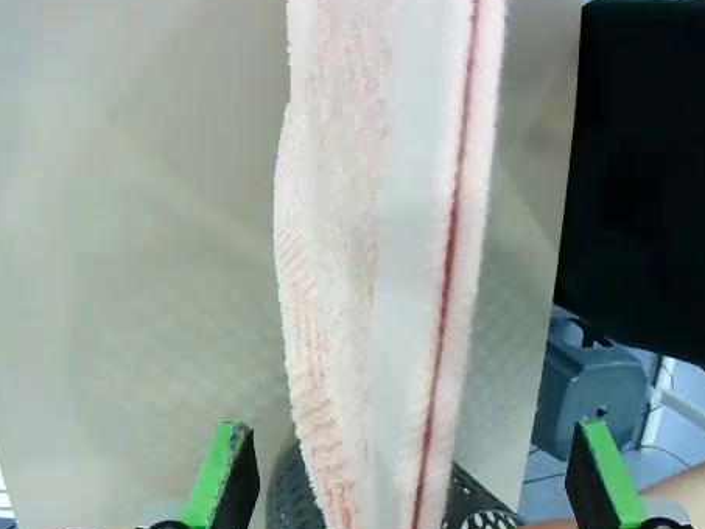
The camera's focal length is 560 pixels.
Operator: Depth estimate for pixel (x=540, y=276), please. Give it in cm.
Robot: 57.4
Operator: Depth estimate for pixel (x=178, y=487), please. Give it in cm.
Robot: 52.8
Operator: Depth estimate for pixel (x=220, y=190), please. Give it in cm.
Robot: 47.8
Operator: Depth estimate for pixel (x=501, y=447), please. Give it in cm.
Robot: 61.5
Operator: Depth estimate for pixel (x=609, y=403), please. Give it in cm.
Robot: 126.1
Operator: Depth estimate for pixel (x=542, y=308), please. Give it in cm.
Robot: 58.5
